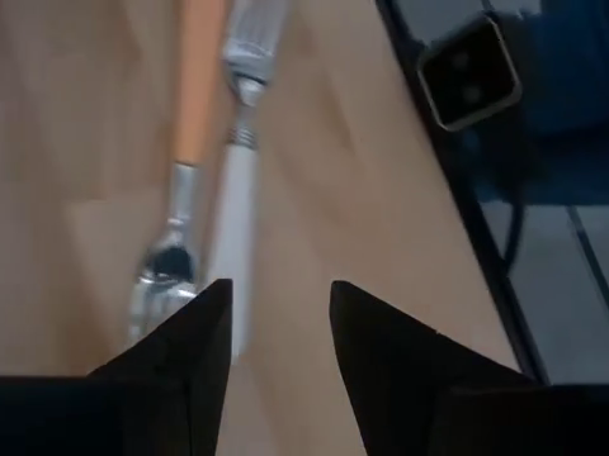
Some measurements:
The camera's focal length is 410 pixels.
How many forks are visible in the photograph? Two.
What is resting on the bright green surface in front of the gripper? The surface is light brown, not green; forks rest on it.
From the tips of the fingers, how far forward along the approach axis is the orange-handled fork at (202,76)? Close to 9.2cm.
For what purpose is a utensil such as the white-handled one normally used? Picking up and eating food.
